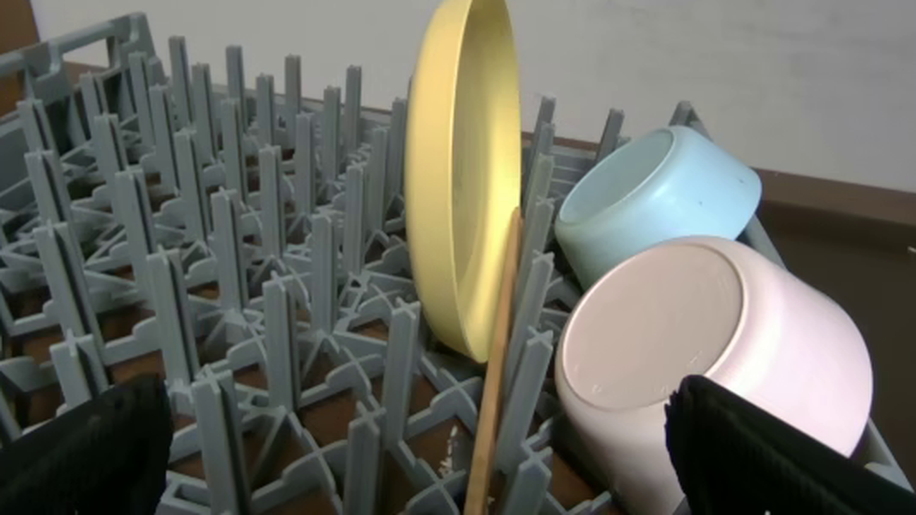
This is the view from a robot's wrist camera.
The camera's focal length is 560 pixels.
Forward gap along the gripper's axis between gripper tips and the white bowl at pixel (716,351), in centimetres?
7.9 centimetres
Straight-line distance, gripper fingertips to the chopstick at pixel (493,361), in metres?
0.168 metres
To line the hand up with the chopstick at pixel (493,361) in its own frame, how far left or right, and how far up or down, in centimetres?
3.4 centimetres to the right, 10.4 centimetres down
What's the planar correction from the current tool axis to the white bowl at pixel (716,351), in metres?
0.103 metres to the right, 0.056 metres down
